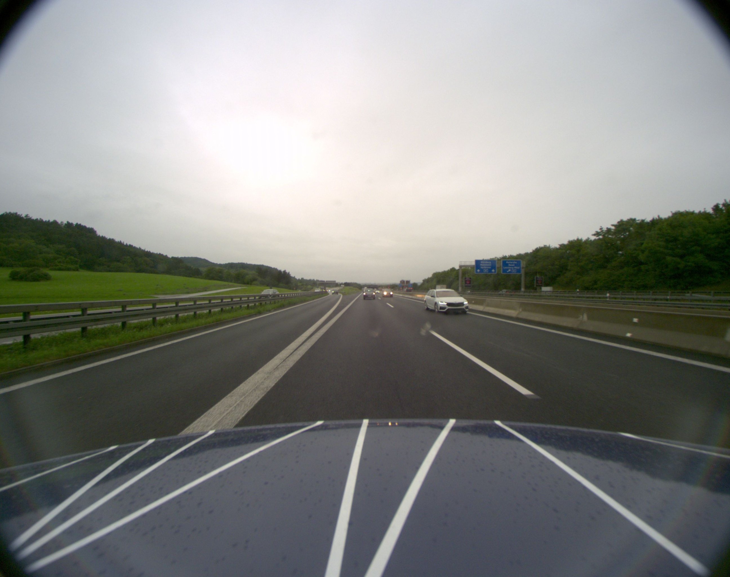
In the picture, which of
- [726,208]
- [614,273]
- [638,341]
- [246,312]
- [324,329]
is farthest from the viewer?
[614,273]

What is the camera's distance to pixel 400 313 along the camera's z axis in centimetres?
1691

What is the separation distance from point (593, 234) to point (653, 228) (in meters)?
17.9

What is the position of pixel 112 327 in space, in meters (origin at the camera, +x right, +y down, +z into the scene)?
(-8.14, 1.16, 8.22)

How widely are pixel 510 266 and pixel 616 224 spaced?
810 inches

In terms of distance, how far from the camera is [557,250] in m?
68.2

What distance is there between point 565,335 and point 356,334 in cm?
695

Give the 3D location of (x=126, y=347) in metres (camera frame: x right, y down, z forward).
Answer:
(-7.34, 1.72, 7.82)

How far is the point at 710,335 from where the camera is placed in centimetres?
537

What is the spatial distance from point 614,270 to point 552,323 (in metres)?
51.2

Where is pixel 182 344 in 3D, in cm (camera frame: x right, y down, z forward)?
(-611, 176, 849)

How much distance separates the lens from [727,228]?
33.0m

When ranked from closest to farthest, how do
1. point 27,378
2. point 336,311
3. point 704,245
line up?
point 27,378
point 336,311
point 704,245

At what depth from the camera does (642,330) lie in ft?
21.9

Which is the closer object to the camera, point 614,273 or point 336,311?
point 336,311

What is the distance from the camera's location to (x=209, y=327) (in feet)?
39.4

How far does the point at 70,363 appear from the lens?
622 cm

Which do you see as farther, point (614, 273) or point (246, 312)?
point (614, 273)

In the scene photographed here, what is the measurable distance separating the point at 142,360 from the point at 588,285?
6511 centimetres

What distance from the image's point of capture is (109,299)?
137 feet

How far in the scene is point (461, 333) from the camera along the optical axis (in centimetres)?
913

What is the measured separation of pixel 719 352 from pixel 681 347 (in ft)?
1.98
